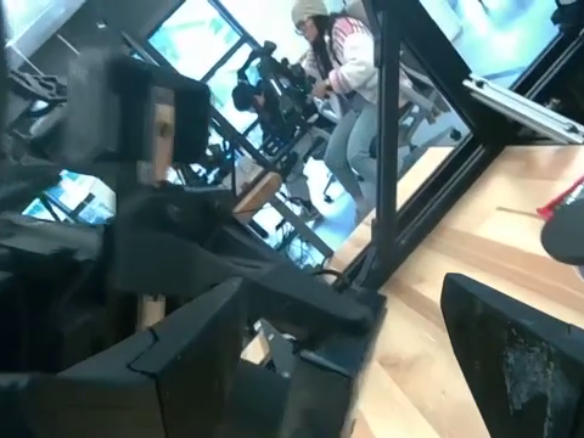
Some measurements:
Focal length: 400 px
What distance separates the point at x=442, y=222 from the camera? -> 50.2 centimetres
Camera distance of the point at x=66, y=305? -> 13.1 centimetres
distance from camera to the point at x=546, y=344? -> 6.4 centimetres
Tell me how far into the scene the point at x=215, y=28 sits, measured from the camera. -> 352.1 centimetres
